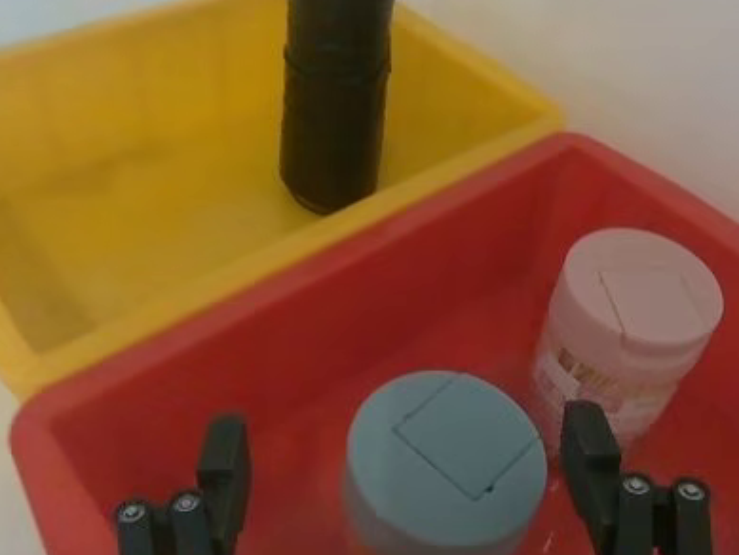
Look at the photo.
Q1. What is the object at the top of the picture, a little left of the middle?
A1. A black cylinder

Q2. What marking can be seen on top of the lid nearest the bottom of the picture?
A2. Thin lines outlining a square flap

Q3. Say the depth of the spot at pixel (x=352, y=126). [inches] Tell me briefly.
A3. The depth of the spot at pixel (x=352, y=126) is 12.3 inches.

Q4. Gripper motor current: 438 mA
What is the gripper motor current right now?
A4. The gripper motor current is 438 mA.

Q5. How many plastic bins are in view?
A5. Two

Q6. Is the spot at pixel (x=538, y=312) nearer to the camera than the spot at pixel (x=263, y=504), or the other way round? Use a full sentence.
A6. Measured from the camera, the closer of the spot at pixel (x=263, y=504) and the spot at pixel (x=538, y=312) is the spot at pixel (x=263, y=504).

